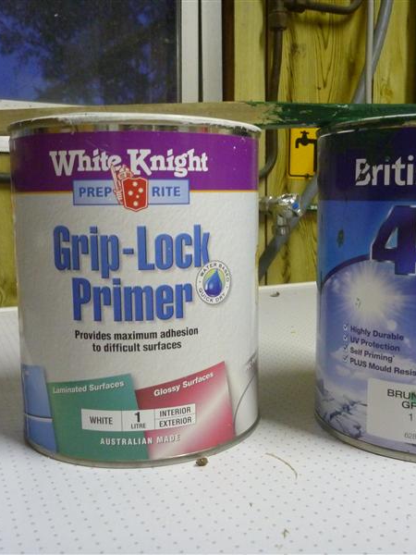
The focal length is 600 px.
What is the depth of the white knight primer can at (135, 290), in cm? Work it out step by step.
Endpoints: (135, 113), (135, 465)
Real size ≈ 16.2 cm
Size in pixels = 465 − 113 = 352 px
Depth = focal length × real size / size in pixels = 600 × 16.2 / 352 = 27.6 cm
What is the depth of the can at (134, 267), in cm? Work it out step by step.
Endpoints: (134, 113), (134, 465)
Real size ≈ 16.2 cm
Size in pixels = 465 − 113 = 352 px
Depth = focal length × real size / size in pixels = 600 × 16.2 / 352 = 27.6 cm
